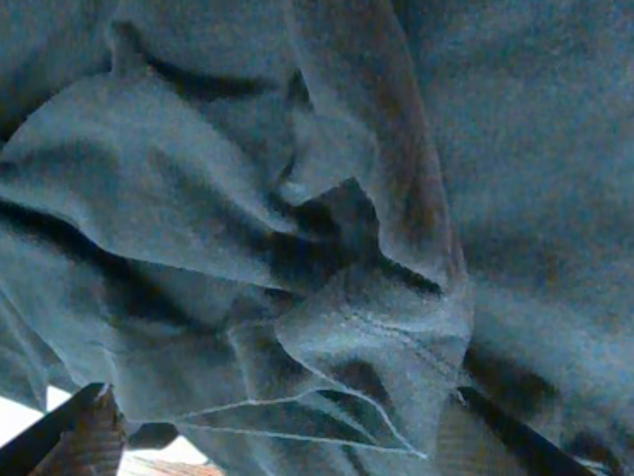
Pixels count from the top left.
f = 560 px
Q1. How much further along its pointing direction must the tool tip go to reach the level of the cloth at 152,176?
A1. approx. 9.0cm

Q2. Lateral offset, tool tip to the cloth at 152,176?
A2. left 4.0cm

